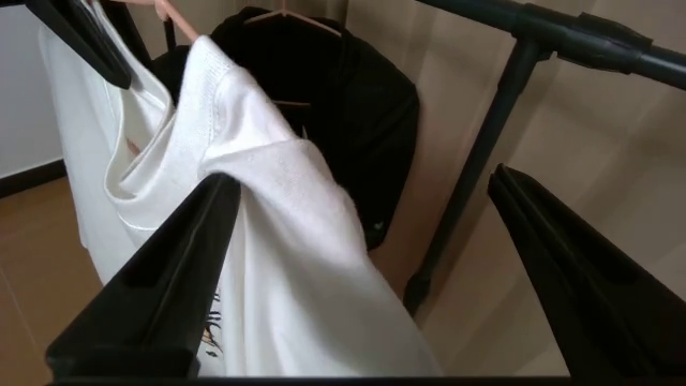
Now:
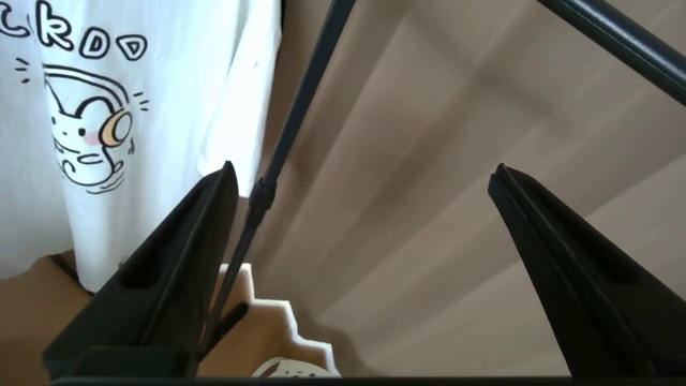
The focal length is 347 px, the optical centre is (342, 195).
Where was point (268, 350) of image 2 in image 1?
out of view
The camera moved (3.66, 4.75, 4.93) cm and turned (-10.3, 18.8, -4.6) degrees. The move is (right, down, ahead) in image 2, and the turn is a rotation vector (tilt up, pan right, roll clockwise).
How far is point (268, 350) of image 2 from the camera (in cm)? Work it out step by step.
Match in image 1: out of view, so can't triangulate
Depth: about 108.8 cm
